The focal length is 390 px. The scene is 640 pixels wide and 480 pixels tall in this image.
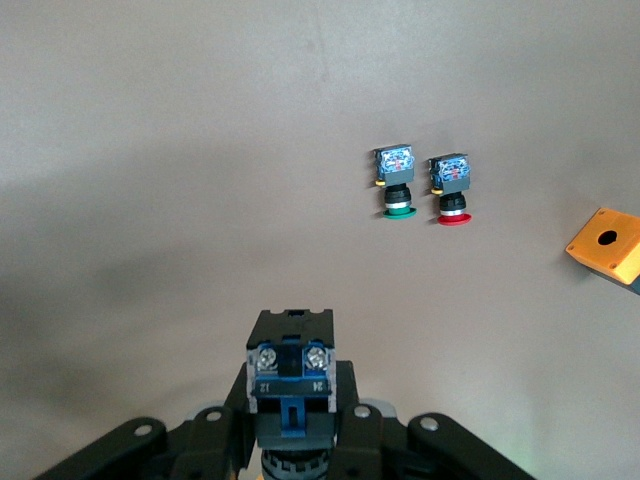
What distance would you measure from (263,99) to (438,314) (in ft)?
1.129

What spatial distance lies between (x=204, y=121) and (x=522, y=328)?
1.631ft

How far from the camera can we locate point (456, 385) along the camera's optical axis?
0.560 metres

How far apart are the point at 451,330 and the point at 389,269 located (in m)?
0.136

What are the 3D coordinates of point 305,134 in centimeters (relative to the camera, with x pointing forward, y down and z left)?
(40.7, -11.3, 1.8)

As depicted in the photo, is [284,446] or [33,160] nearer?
[284,446]

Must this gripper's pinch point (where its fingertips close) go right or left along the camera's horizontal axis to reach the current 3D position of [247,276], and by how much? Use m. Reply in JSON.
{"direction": "left", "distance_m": 0.076}

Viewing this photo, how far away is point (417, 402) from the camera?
0.558 meters

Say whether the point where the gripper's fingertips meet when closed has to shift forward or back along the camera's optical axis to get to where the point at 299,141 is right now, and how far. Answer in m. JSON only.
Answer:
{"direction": "forward", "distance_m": 0.244}

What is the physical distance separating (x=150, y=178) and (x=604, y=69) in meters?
0.520

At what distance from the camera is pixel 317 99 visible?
39.8 centimetres

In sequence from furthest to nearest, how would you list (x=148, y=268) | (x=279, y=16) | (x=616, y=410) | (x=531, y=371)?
(x=616, y=410), (x=531, y=371), (x=148, y=268), (x=279, y=16)

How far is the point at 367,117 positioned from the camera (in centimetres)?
41.3

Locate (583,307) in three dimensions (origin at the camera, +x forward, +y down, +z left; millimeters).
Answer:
(554, 95, -378)

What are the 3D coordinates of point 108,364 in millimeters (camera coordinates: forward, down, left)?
(453, 145, 252)

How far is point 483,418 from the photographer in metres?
0.593

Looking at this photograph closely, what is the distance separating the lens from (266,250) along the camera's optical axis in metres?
0.442

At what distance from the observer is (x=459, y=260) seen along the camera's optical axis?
491 millimetres

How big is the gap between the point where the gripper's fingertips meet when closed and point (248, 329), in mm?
320

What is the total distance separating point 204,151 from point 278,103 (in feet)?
0.295

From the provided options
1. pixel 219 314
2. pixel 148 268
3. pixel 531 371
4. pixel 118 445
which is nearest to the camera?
pixel 118 445

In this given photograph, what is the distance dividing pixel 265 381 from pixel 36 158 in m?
0.373

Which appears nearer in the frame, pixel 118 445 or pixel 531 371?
pixel 118 445

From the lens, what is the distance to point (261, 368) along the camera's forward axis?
0.434 ft

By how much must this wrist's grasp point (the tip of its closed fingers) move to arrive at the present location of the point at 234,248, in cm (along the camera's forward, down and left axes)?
(27.0, -5.2, 8.7)

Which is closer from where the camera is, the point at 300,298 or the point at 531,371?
the point at 300,298

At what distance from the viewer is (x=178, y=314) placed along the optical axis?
448 millimetres
